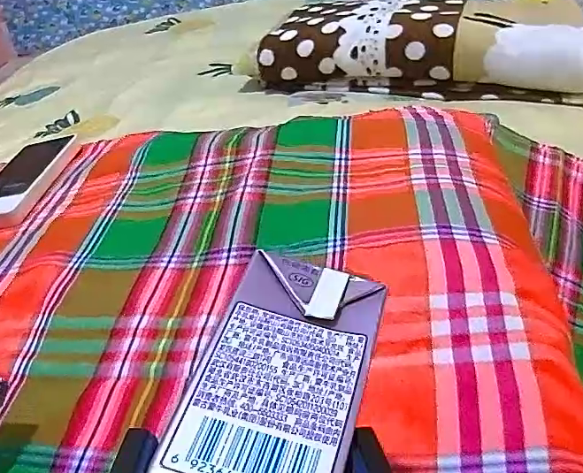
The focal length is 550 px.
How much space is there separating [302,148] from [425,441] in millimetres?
244

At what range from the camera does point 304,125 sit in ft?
1.343

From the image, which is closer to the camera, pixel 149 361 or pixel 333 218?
pixel 149 361

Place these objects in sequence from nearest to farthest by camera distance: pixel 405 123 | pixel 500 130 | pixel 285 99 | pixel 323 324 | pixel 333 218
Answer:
pixel 323 324, pixel 333 218, pixel 405 123, pixel 500 130, pixel 285 99

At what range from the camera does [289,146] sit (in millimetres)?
386

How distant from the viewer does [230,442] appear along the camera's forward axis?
0.331 ft

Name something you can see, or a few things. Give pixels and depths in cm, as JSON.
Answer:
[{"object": "plaid blanket", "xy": [169, 219], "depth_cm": 35.1}, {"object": "purple drink carton", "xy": [271, 408], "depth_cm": 10.7}]

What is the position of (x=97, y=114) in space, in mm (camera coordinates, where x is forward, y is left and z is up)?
(839, 311, 207)

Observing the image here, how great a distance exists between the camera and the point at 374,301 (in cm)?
13.2

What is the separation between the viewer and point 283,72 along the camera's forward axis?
2.469 ft

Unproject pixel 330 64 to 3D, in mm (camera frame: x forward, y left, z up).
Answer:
(723, -56, 238)

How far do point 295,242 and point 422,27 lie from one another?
0.496m

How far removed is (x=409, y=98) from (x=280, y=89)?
0.194 meters

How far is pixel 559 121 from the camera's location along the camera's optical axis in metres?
0.589

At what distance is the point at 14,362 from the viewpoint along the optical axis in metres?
0.260

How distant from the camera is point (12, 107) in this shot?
1014 mm

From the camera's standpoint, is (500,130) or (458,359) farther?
(500,130)

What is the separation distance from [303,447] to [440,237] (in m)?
0.198
